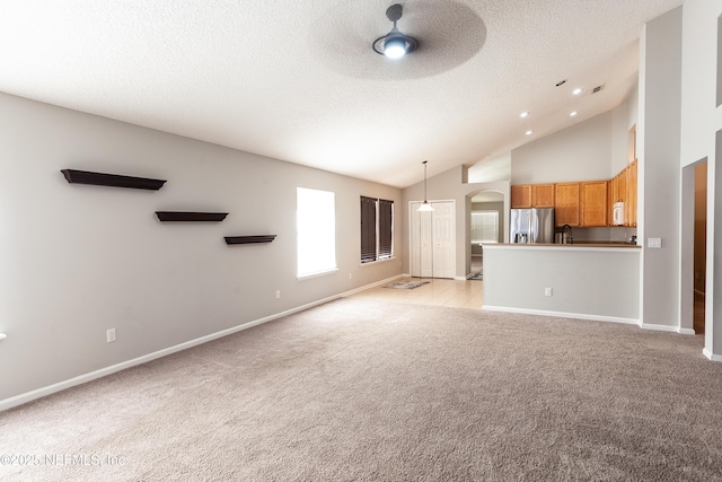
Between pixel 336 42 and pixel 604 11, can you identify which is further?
pixel 604 11

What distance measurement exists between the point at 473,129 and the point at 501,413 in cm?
475

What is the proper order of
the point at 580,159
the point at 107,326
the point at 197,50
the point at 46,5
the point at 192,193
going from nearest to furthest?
1. the point at 46,5
2. the point at 197,50
3. the point at 107,326
4. the point at 192,193
5. the point at 580,159

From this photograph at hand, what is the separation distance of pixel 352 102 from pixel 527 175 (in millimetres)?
5776

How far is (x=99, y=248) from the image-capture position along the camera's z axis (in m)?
3.23

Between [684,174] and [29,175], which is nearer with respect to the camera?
[29,175]

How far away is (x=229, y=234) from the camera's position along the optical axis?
451 centimetres

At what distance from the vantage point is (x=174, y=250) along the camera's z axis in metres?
3.84

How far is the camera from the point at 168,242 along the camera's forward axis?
3785 millimetres

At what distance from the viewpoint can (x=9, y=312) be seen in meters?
2.72

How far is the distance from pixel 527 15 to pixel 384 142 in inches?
105

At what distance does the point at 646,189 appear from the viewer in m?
4.40

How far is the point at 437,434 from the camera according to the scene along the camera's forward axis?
2.26m

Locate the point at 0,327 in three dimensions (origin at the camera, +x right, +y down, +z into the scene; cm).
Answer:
(-269, 65, 268)

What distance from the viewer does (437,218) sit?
9.02m

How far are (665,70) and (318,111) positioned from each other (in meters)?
4.13

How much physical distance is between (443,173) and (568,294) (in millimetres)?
4566

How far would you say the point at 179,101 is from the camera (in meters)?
3.26

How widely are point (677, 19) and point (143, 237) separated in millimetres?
6351

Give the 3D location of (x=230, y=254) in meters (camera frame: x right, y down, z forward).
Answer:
(-1.64, 0.17, 4.51)

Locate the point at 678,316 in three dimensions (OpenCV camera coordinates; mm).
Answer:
(3824, 910, 4320)

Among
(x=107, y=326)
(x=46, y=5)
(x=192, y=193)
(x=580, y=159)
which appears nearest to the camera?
(x=46, y=5)

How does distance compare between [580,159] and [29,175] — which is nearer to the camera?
[29,175]
